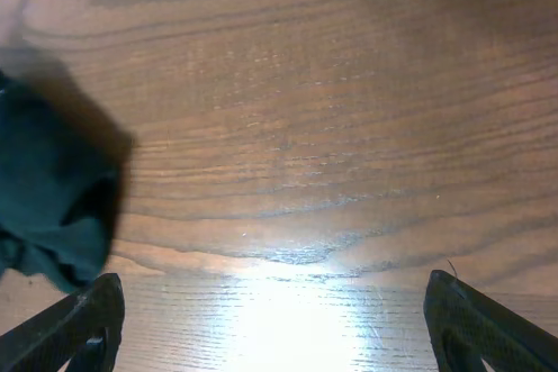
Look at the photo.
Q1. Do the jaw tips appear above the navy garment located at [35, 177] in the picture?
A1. No

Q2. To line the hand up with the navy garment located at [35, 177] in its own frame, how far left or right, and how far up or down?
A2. Left: 0.186m, then down: 0.053m

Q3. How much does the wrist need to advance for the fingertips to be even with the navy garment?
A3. 0.183m

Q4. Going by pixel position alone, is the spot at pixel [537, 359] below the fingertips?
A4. Yes

